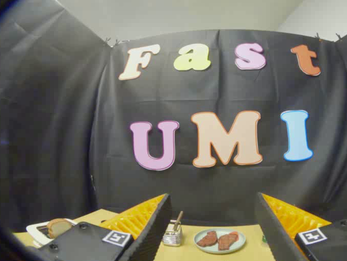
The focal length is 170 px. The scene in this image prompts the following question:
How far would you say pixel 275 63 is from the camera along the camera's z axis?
2.405 feet

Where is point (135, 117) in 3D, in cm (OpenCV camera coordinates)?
(-21.8, -8.2, 94.1)

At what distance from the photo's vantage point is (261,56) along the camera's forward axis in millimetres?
769

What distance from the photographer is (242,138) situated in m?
0.74

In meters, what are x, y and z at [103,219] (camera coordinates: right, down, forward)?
(-0.399, 0.501, 0.690)

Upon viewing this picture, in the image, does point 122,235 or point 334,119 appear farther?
point 334,119

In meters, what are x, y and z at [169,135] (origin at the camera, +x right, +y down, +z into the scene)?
(-0.022, 0.032, 0.858)

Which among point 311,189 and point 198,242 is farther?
point 311,189

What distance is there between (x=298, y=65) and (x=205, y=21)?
154.5 cm

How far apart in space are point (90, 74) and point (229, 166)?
3.649ft

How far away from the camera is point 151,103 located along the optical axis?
0.92 m

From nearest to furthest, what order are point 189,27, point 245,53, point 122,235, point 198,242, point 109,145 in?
point 122,235 < point 198,242 < point 245,53 < point 109,145 < point 189,27

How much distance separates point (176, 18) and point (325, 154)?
2178mm

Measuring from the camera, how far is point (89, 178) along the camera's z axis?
3.136 feet

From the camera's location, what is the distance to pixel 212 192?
76.2cm

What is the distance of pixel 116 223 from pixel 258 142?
0.77 meters

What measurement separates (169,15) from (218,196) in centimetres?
220.6

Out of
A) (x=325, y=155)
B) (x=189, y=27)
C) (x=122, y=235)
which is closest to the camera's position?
(x=122, y=235)

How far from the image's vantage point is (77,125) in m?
0.93

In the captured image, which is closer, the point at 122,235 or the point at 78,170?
the point at 122,235

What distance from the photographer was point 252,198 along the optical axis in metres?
0.69

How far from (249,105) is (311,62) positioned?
1.808ft

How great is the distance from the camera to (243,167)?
2.379 ft
